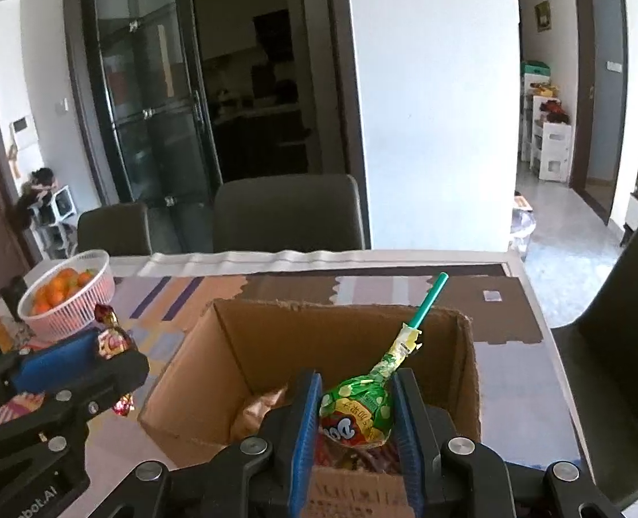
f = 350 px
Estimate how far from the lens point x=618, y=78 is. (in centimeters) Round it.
198 cm
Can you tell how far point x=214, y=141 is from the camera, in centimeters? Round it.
163 cm
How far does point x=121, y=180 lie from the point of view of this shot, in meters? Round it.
1.83 m
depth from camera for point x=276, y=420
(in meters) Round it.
0.09 m
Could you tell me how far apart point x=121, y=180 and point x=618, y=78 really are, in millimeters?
3942 mm
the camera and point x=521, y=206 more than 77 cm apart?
yes
